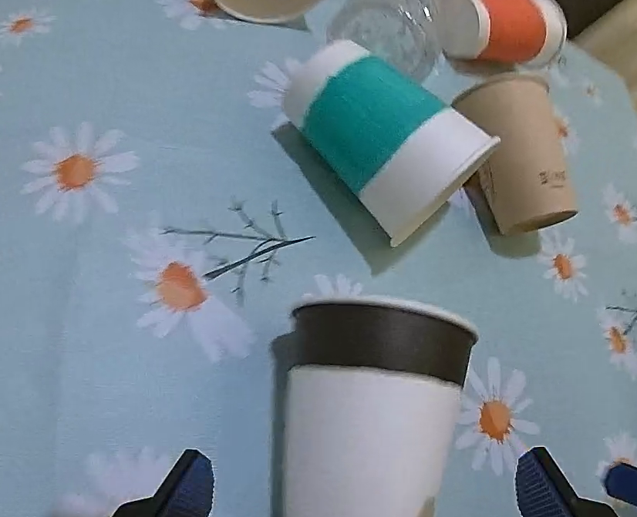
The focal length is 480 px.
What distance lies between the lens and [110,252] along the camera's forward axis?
0.191 m

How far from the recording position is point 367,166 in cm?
21.1

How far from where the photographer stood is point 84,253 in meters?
0.186

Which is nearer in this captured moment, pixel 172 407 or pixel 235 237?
pixel 172 407

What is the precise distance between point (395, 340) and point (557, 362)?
17.8cm

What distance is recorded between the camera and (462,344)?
158 millimetres

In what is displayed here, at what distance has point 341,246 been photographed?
0.777 ft

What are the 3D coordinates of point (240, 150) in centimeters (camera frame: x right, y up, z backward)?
(-4.0, 5.5, -23.6)

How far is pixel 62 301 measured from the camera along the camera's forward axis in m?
0.175

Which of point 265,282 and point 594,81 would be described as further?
point 594,81

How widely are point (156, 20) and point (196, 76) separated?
0.177 ft

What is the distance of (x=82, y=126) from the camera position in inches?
8.16

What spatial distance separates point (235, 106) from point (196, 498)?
0.203 m

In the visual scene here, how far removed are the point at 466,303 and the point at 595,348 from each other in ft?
0.398

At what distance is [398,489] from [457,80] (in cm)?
30.1

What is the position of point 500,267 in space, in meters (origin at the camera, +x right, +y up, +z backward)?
(0.111, -0.004, -0.277)

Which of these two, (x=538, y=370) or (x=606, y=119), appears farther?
(x=606, y=119)

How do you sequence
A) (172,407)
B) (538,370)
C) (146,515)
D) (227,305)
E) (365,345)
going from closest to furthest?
(146,515) → (365,345) → (172,407) → (227,305) → (538,370)

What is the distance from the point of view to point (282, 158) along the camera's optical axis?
24.4 centimetres

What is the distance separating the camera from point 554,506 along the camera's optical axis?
7.8 centimetres

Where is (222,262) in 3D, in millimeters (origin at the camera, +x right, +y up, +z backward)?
(-43, -1, -210)

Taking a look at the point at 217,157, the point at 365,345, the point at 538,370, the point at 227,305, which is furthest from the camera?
the point at 538,370

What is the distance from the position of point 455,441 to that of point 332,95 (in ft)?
0.584
